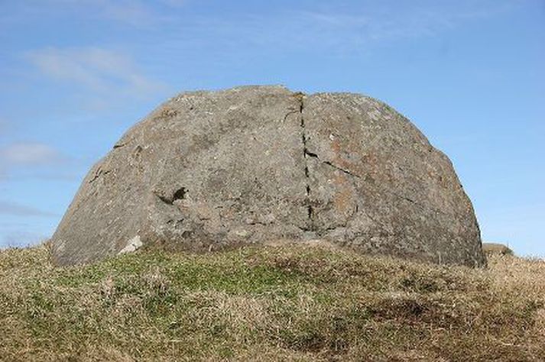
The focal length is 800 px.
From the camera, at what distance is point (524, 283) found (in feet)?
48.2

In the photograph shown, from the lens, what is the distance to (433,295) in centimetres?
1306

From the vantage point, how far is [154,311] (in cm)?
1188

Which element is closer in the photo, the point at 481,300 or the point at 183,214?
the point at 481,300

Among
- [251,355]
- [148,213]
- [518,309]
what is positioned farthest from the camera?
[148,213]

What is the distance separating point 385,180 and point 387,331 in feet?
21.1

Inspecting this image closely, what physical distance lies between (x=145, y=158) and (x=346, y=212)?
4657mm

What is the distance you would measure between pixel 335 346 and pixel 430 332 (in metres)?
1.54

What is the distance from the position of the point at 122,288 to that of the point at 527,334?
6.15 metres

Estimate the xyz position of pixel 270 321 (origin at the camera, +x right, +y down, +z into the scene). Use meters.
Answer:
(-0.02, 2.01, 11.38)

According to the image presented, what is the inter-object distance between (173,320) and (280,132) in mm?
7008

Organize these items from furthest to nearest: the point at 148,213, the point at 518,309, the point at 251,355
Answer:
the point at 148,213
the point at 518,309
the point at 251,355

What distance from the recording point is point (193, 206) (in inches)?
653

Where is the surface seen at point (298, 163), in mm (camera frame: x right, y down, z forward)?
(555, -384, 17000)

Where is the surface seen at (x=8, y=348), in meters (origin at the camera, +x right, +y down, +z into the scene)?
(-3.50, 2.22, 10.55)

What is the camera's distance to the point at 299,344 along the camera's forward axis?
10914 millimetres

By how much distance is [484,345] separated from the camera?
436 inches

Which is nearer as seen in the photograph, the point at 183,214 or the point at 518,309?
the point at 518,309

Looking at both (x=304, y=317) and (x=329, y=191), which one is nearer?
(x=304, y=317)

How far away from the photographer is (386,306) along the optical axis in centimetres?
1223

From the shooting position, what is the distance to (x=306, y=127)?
17750 millimetres

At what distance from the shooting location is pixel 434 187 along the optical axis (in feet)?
59.5

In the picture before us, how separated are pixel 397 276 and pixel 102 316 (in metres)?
5.39
